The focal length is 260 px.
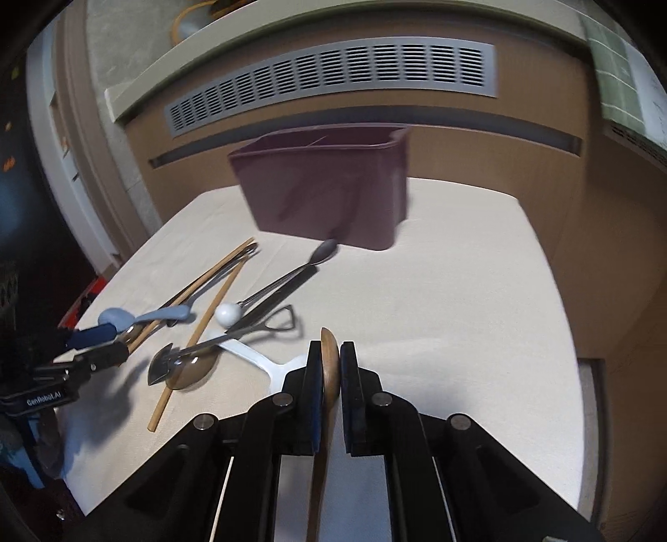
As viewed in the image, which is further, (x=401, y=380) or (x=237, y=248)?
(x=237, y=248)

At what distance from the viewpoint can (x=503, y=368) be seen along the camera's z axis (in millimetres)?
137

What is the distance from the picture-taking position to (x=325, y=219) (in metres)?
0.245

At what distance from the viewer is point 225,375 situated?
17.0 cm

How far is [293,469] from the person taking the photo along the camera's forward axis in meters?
0.117

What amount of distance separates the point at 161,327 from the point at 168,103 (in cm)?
46.5

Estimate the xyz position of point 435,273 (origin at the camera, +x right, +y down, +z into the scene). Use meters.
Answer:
(0.090, -0.008, 0.211)

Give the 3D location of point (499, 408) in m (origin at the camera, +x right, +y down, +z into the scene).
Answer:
(0.103, 0.078, 0.120)

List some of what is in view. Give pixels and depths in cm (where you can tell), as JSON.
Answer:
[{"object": "wooden spoon", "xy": [329, 367]}, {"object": "beige tablecloth", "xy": [459, 313], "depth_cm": 17.7}]

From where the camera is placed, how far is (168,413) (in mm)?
149

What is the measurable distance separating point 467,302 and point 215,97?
1.593 feet

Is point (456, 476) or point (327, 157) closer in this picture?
point (456, 476)

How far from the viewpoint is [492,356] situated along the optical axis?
0.146 meters

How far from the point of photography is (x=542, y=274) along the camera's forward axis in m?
0.185

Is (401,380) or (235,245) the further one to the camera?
(235,245)

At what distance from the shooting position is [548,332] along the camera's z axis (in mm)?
144

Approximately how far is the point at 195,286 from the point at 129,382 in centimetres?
12.3

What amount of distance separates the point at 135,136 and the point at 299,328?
66.4 centimetres
